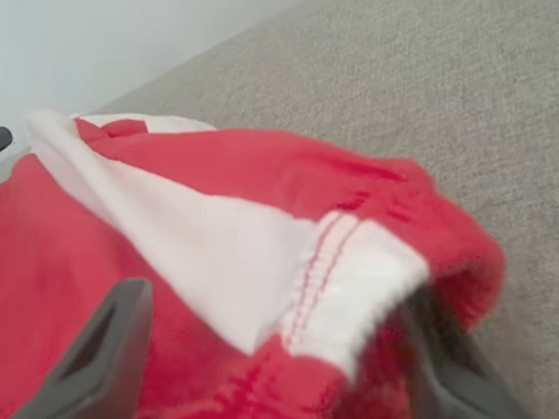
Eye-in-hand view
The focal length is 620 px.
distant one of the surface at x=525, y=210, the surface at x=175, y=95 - the surface at x=175, y=95
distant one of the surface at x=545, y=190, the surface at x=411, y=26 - the surface at x=411, y=26
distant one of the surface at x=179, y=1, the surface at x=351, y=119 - the surface at x=179, y=1
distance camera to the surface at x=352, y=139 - 18 cm
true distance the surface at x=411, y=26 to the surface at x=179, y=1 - 30 cm
